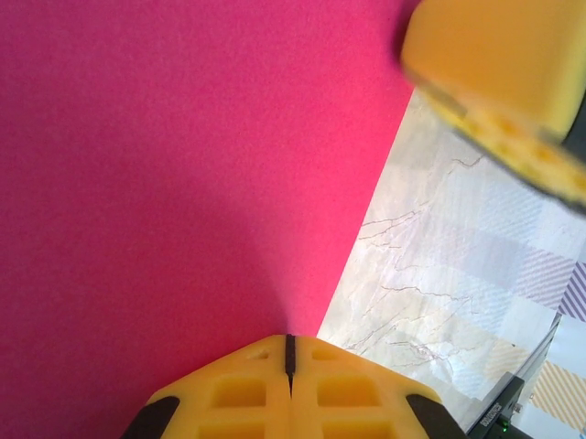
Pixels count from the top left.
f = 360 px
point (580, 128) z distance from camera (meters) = 0.065
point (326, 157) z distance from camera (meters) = 0.083
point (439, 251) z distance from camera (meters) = 0.146
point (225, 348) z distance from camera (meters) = 0.080
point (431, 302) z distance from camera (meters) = 0.158
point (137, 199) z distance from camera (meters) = 0.057
